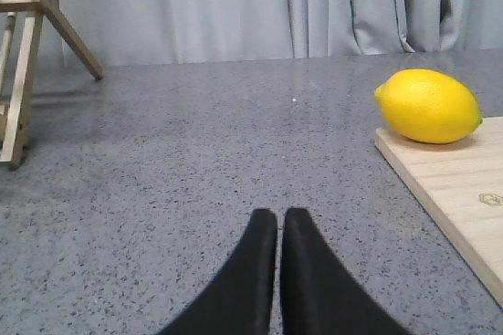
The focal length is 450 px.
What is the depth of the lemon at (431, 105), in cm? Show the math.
True size ≈ 8.2 cm
Edge pixels: (379, 105), (477, 105)
Size in pixels = 477 - 379 = 98 px
Distance from the camera = focal length · true size / size in pixels = 450 · 8.2 / 98 = 37.7 cm
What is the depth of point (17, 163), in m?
0.430
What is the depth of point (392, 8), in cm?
73.5
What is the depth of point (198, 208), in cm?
35.7
